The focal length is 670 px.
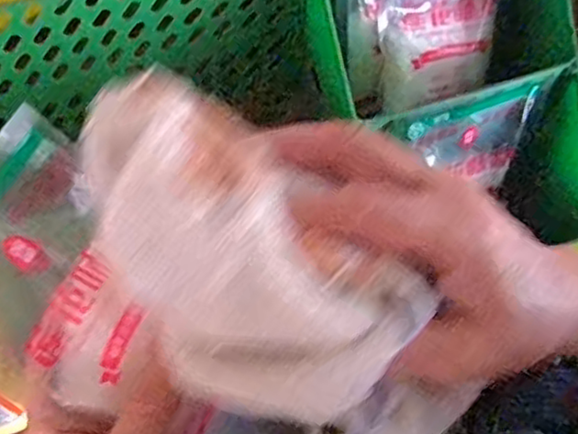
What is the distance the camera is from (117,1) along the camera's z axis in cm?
42.1

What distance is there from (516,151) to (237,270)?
0.362 m

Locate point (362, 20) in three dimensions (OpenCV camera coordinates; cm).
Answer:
(5.0, -13.2, 47.6)

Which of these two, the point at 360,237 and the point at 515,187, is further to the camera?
the point at 515,187

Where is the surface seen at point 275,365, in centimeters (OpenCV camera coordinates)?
(-0.4, 4.7, 20.7)

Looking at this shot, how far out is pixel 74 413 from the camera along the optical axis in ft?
0.947

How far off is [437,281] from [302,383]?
0.067 m

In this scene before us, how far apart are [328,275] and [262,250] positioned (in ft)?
0.101

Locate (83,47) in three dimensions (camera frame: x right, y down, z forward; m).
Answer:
(-0.132, -0.107, 0.443)

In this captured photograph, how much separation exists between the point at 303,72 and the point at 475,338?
301 mm

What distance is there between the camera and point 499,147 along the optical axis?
19.76 inches

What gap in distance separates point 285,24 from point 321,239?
289mm

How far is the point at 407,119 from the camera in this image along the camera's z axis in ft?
1.480

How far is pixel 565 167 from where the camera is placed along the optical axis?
0.492 metres

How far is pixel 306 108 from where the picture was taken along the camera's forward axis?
0.530 meters

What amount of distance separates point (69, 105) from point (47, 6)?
0.274ft

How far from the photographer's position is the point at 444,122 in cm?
45.9

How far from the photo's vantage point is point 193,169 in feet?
0.608

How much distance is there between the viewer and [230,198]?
0.622 feet
